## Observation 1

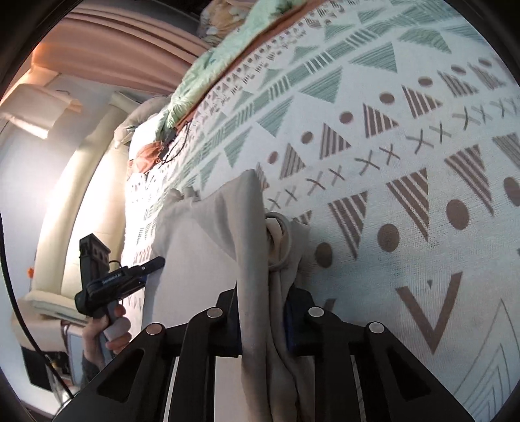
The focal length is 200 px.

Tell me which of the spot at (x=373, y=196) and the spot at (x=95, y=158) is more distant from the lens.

the spot at (x=95, y=158)

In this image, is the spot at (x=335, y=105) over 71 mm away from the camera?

yes

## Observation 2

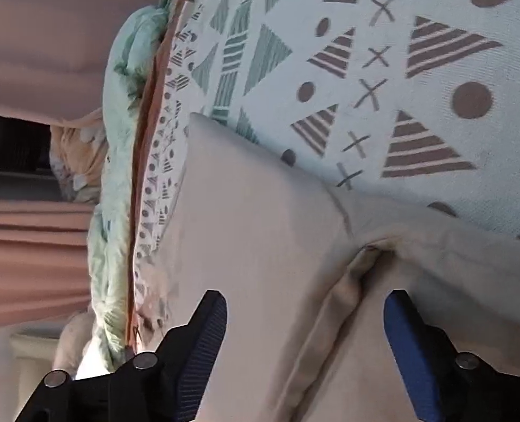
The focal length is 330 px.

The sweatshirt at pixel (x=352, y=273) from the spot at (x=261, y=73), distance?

190 mm

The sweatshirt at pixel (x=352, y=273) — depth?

124 mm

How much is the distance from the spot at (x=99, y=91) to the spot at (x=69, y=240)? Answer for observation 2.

694 mm

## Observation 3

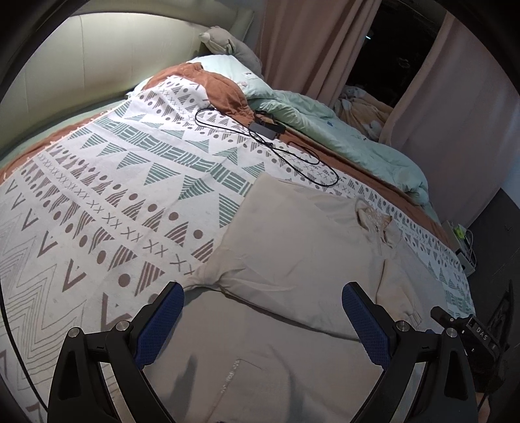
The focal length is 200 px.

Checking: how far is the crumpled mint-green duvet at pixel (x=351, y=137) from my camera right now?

989 mm

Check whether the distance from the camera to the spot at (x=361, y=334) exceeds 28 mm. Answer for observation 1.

yes

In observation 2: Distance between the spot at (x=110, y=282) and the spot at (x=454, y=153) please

1031 mm

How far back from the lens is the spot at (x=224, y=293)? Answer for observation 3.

227 mm

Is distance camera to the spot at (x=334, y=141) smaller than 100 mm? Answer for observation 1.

no

